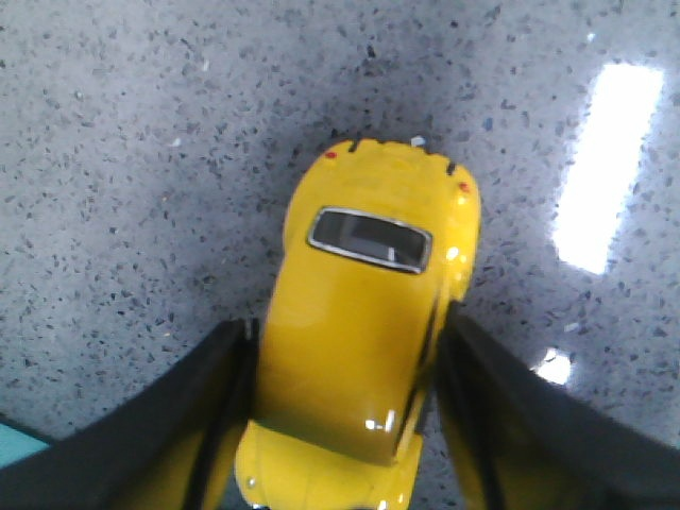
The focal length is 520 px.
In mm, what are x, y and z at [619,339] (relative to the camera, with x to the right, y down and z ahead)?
(71, 27, 133)

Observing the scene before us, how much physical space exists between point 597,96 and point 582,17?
0.02 meters

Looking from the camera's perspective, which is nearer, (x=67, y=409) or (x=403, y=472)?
(x=403, y=472)

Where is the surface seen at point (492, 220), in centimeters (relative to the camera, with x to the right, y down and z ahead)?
(3.9, -0.3, 13.6)

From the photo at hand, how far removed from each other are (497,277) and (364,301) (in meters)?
0.05

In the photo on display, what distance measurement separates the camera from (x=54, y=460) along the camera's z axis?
0.211 ft

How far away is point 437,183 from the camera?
4.69 inches

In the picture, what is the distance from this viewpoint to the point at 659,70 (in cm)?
12.2

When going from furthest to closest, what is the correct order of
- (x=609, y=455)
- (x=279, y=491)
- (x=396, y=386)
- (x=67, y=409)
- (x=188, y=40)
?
(x=67, y=409)
(x=188, y=40)
(x=279, y=491)
(x=396, y=386)
(x=609, y=455)

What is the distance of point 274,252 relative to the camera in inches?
5.99

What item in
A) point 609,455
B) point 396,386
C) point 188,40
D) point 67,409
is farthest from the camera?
point 67,409

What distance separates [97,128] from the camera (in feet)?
0.53

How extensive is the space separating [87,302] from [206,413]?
10.3 centimetres

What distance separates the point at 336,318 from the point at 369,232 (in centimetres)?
1.9

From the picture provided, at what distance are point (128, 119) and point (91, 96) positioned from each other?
1.4cm

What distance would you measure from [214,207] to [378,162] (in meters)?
0.06

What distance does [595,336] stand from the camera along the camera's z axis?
0.440 ft

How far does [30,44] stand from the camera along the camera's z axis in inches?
6.35

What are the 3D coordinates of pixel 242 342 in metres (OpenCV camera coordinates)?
(-0.020, 0.023, 0.109)

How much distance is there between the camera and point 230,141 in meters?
0.15

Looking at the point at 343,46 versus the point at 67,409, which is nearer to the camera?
the point at 343,46

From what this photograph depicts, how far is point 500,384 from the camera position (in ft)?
0.27

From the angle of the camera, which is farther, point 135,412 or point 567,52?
point 567,52
